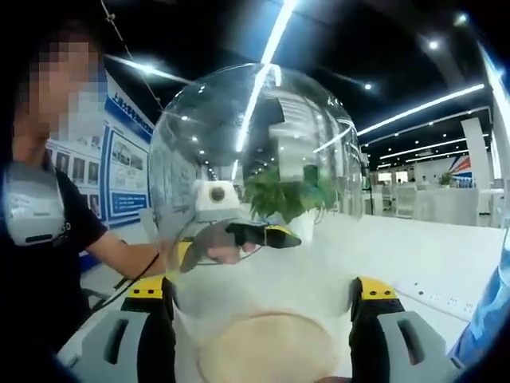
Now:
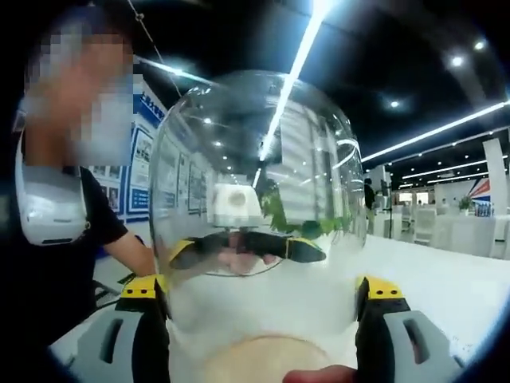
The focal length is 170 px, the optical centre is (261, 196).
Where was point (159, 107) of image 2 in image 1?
[132, 107]
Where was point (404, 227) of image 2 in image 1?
[385, 206]
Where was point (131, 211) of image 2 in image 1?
[113, 216]
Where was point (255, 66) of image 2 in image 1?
[227, 57]
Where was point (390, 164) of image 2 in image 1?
[366, 146]
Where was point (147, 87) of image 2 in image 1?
[119, 88]
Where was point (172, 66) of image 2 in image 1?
[143, 64]
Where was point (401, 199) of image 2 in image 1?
[380, 178]
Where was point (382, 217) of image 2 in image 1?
[363, 197]
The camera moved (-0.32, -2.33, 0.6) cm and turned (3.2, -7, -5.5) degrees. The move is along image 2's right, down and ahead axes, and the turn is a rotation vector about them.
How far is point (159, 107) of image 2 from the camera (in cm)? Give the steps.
Match in image 1: (132, 107)
Lens distortion: too large to triangulate
Estimated depth ≈ 210.0 cm
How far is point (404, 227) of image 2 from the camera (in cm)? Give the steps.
Match in image 1: (385, 206)
Lens distortion: too large to triangulate
Estimated depth ≈ 328.0 cm
